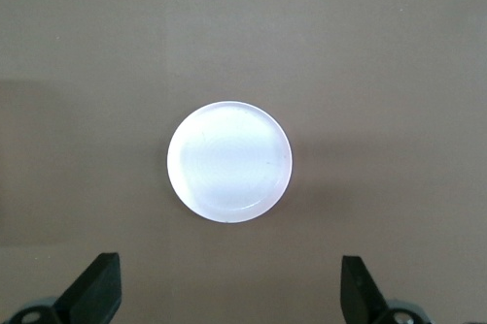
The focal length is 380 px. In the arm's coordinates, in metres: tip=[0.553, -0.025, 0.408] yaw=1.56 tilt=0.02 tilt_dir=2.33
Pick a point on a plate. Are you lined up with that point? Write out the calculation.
Plate: at (230, 154)
Spot straight below the gripper: (245, 140)
Offset right in the picture ≈ -0.024 m
Offset up in the picture ≈ -0.022 m
Picture right, in the arm's axes = (cos(yaw), sin(yaw)) = (cos(1.56), sin(1.56)) = (0.011, 1.000)
Picture up, in the arm's axes = (-sin(yaw), cos(yaw)) = (-1.000, 0.011)
Move = offset right × picture right + offset up × picture up = -0.024 × (0.011, 1.000) + (-0.022) × (-1.000, 0.011) = (0.022, -0.024) m
Target = tip + move = (0.553, -0.025) + (0.022, -0.024) = (0.575, -0.049) m
Distance to move = √(0.022² + (-0.024)²) = 0.033 m
Lined up (within 0.02 m)? 0.033 ≥ 0.02, so no
